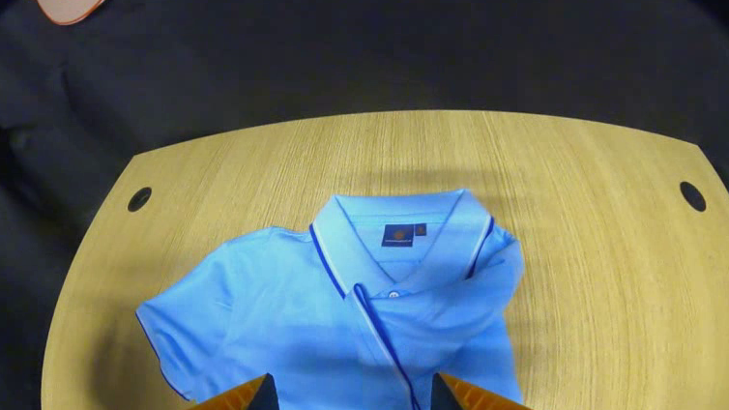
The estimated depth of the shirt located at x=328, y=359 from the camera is 0.22 m.
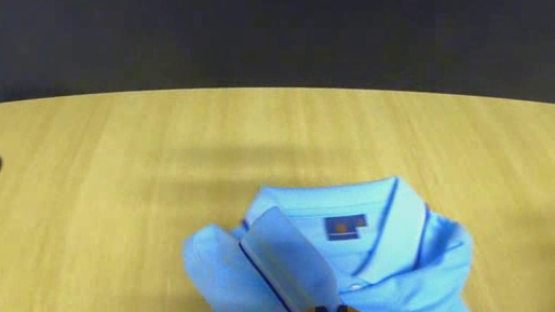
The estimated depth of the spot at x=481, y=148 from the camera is 0.38 m.
